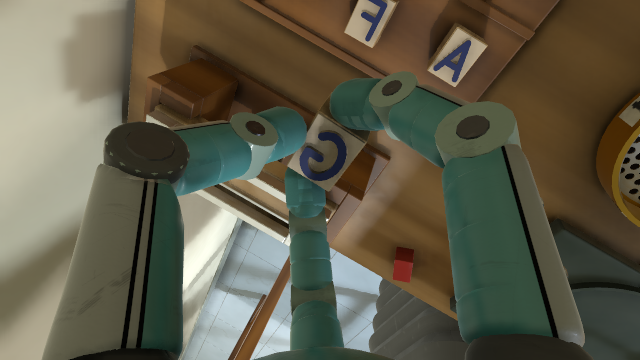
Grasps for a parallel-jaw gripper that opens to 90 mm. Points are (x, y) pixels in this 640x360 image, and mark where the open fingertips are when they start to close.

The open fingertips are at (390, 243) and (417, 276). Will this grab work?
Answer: Yes

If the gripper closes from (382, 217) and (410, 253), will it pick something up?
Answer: No

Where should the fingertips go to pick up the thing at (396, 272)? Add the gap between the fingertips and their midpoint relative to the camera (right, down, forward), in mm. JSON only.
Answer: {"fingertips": [[384, 256], [423, 264]], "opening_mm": 40, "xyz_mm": [88, 85, 339]}

